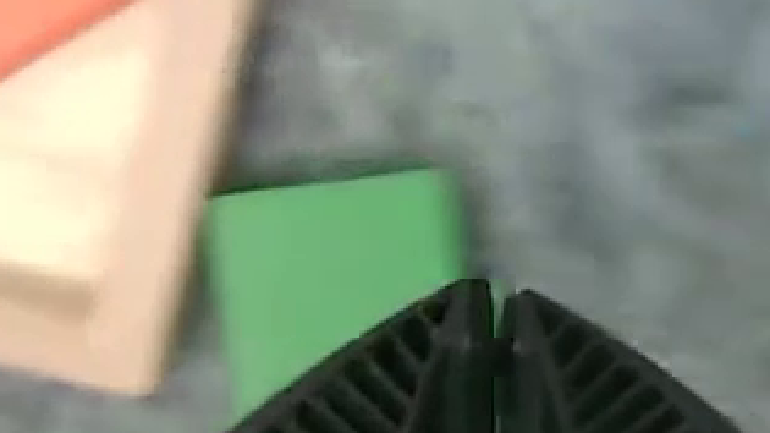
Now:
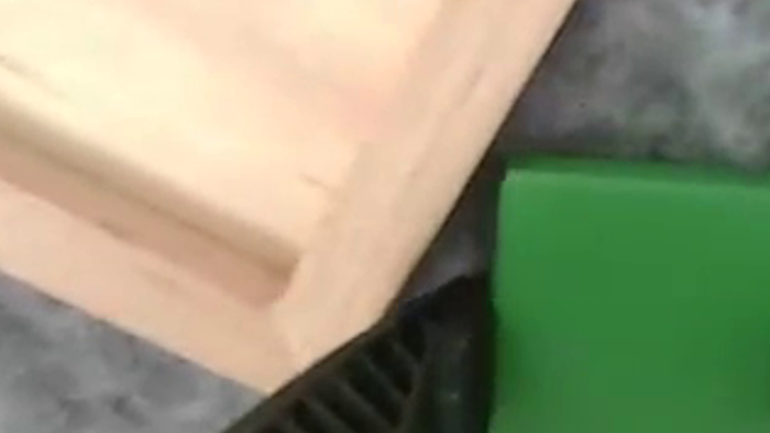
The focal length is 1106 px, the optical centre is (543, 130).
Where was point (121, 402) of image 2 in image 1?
out of view
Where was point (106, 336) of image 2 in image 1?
out of view
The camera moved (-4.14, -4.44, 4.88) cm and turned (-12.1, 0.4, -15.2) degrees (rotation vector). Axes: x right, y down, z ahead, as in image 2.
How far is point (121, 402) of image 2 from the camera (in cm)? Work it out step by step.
Match in image 1: out of view, so can't triangulate
Estimated depth ~ 13.2 cm
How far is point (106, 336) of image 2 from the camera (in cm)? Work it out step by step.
Match in image 1: out of view, so can't triangulate
Estimated depth ~ 13.0 cm
